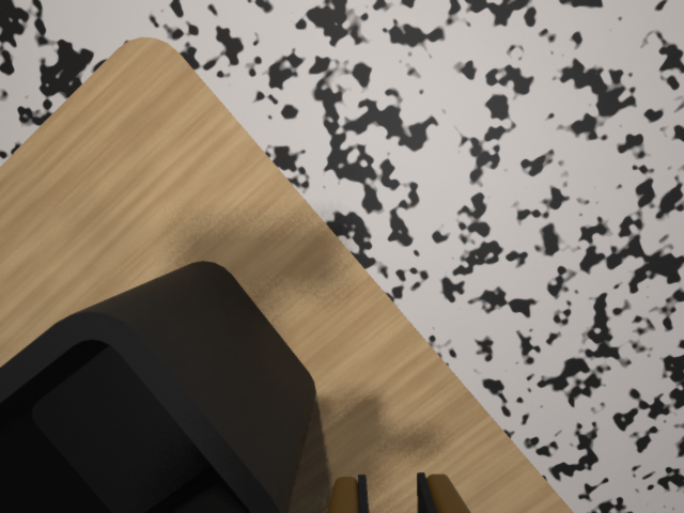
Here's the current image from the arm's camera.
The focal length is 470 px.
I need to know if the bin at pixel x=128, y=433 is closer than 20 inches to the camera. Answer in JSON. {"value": true}
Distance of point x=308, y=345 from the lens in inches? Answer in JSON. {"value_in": 7.9}
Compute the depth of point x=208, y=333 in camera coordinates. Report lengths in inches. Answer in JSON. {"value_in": 5.8}
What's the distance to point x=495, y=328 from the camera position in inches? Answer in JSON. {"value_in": 7.7}
